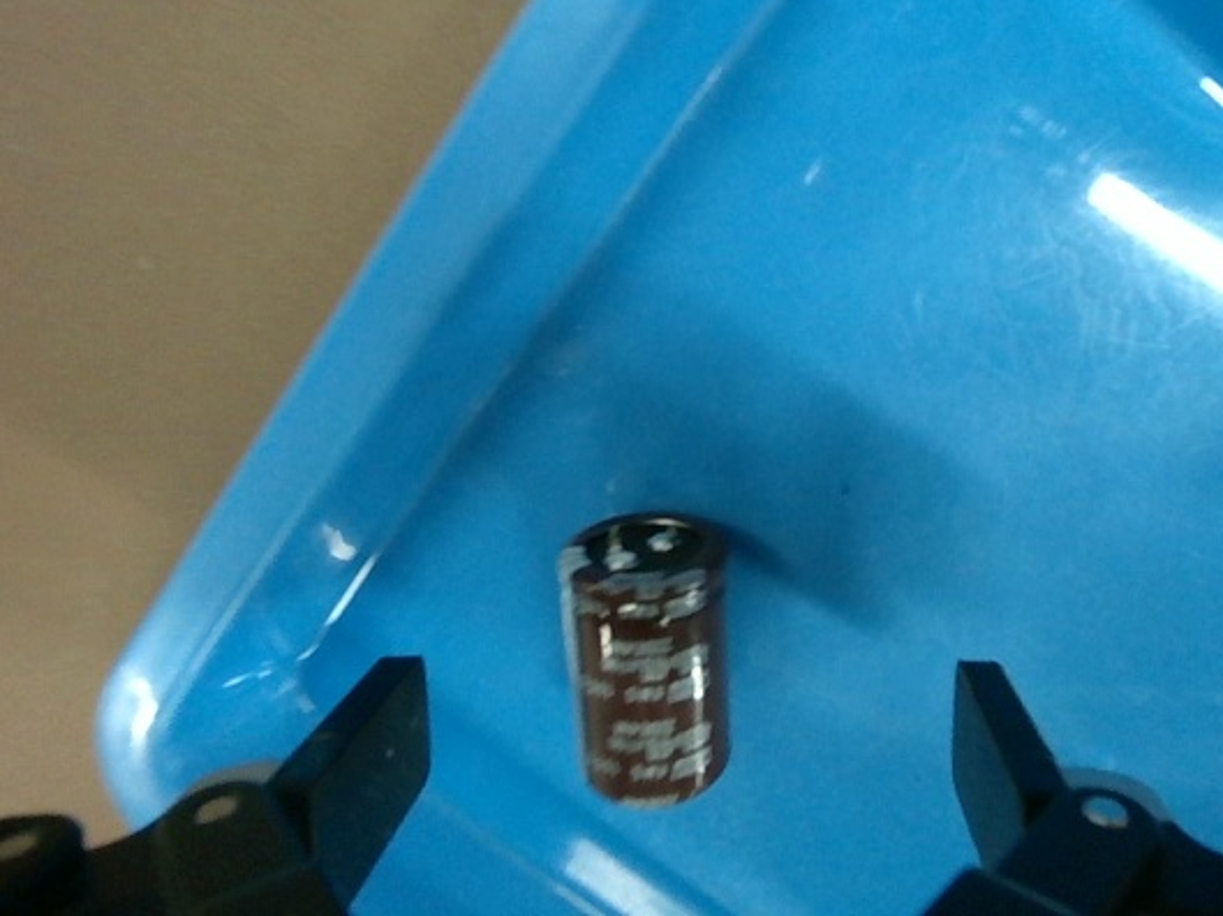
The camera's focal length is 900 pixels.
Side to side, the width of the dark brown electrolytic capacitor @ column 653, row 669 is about 3 cm.
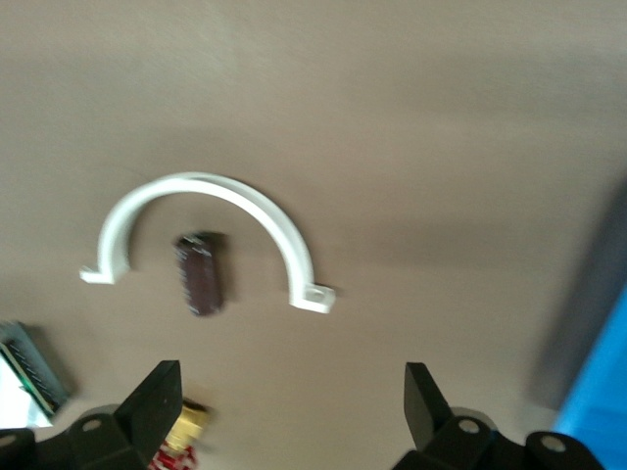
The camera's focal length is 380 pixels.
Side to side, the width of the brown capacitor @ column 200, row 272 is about 3 cm.
